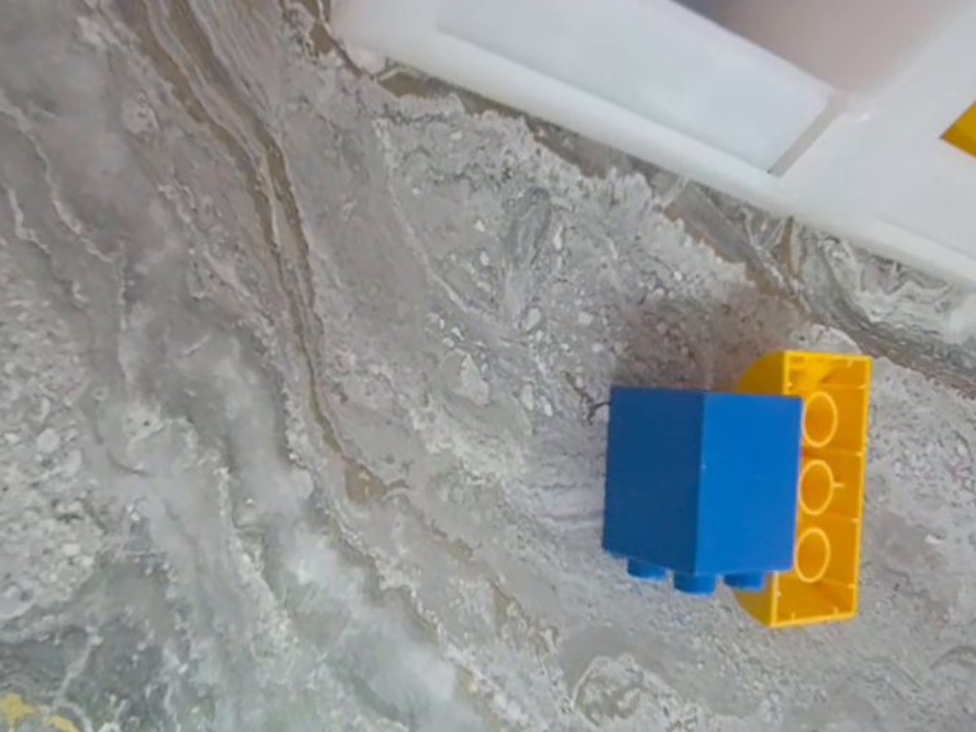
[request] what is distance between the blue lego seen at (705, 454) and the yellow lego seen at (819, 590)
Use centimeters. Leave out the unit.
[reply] 6.7
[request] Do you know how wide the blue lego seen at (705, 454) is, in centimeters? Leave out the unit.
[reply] 4.4
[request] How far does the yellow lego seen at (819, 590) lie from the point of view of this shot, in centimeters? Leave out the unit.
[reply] 24.9
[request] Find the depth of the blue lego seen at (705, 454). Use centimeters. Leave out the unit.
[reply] 20.9
